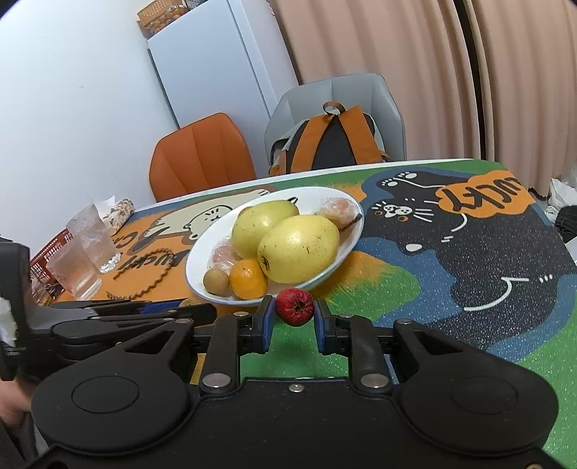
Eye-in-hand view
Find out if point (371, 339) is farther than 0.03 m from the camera yes
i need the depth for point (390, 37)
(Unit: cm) approximately 103 cm
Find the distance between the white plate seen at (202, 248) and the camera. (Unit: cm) approximately 32 cm
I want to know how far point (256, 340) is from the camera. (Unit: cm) approximately 9 cm
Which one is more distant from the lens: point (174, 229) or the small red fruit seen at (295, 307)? point (174, 229)
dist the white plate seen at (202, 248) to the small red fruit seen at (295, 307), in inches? approximately 9 in
